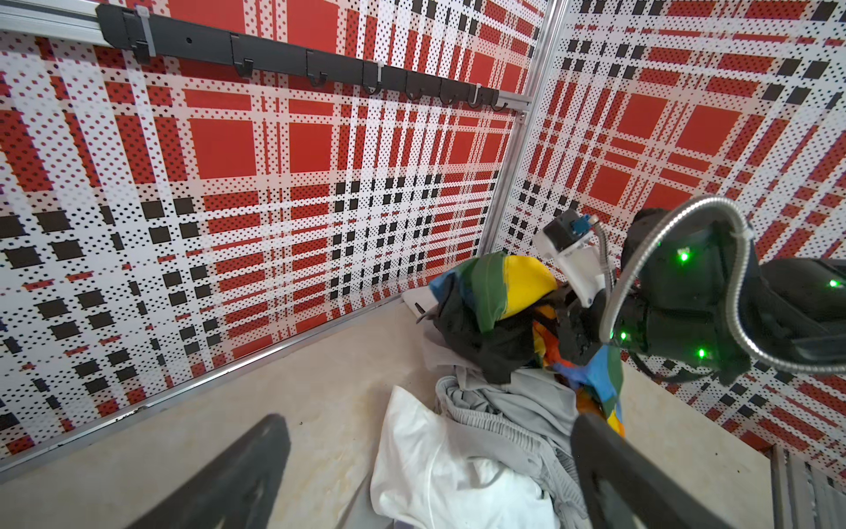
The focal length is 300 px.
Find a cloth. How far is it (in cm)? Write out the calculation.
Position in the image: (515, 419)
Edges: (483, 457), (544, 371)
Size in the image = sqrt((544 - 483)^2 + (457 - 371)^2) = 105 px
Physical size ≈ 13.1 cm
Distance from the camera = focal length * physical size / size in the image = 300 * 13.1 / 105 = 37.4 cm
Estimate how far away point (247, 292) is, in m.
0.51
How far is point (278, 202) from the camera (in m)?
0.47
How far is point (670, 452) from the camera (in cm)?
53.6
